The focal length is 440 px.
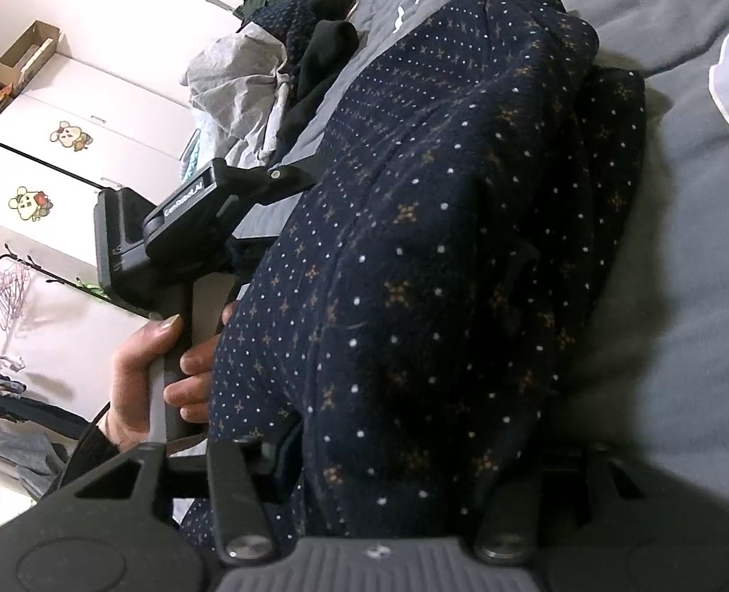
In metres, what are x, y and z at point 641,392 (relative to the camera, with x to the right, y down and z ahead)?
(0.076, 0.026, 0.100)

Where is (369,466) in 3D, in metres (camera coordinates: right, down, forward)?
(0.001, 0.031, 0.075)

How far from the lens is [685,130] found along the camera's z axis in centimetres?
10.8

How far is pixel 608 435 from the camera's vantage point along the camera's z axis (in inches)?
4.10

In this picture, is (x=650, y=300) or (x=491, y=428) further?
(x=650, y=300)

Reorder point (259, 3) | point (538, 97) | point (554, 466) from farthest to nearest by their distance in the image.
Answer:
point (259, 3) → point (538, 97) → point (554, 466)

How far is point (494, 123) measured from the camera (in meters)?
0.094

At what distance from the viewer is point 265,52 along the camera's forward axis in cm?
57.4

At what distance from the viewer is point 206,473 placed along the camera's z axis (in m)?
0.082

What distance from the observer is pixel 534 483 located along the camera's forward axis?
0.071 metres

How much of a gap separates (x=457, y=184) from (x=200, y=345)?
8.76 inches

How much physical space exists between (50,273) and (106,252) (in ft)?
7.565

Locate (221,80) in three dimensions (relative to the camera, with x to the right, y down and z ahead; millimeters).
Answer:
(-213, -322, 569)

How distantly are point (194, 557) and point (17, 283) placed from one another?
2.587 meters

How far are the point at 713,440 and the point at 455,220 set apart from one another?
0.086m

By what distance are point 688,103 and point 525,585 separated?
15.3 cm

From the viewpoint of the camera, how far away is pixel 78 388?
1991 millimetres

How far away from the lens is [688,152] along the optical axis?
10.5 cm

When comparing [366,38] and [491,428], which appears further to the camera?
[366,38]

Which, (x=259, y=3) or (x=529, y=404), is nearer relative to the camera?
(x=529, y=404)

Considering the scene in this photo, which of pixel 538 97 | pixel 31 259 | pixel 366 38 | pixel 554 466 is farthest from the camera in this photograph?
pixel 31 259

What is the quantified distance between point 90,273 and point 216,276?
207.9 cm

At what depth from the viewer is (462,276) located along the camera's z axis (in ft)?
0.274
